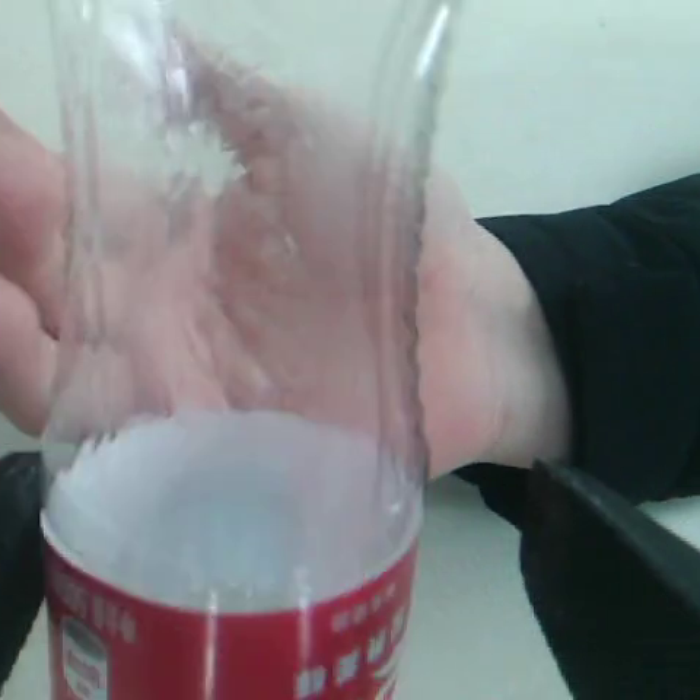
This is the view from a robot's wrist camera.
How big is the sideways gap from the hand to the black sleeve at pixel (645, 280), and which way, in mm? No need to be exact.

92 right

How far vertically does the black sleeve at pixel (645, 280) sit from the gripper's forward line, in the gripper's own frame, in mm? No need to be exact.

14 up

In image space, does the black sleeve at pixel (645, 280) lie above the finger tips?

yes

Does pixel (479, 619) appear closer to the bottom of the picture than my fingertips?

yes

